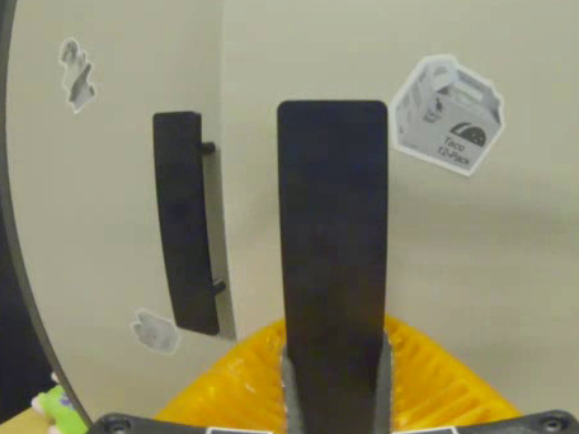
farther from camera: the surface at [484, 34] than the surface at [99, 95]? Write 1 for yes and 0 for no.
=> 0
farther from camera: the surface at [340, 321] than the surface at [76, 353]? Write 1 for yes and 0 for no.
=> 0
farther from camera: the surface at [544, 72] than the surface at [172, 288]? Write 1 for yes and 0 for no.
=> 0
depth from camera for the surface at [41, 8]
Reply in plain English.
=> 0.257 metres or so.
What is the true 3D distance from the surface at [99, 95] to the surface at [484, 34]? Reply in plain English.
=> Roughly 0.246 metres.
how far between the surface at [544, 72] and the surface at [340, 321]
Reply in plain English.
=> roughly 0.131 metres
